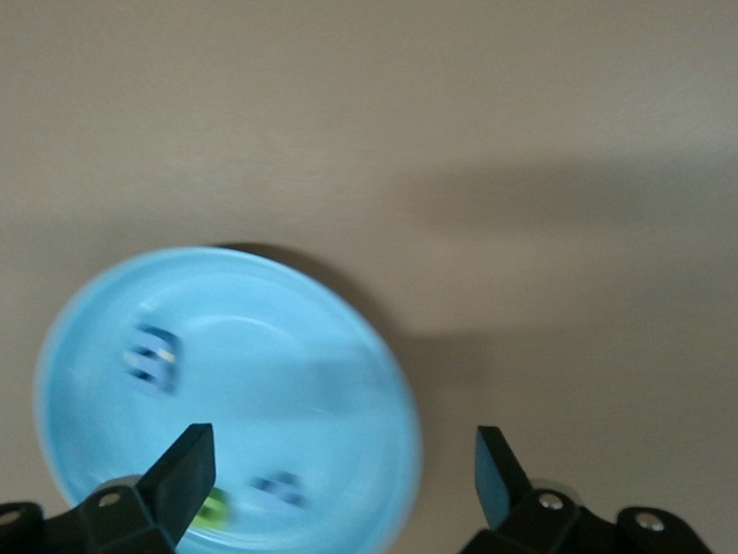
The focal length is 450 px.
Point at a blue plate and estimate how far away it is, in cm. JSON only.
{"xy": [226, 339], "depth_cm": 23.9}
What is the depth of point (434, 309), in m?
0.228
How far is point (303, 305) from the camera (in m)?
0.226
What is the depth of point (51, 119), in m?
0.230
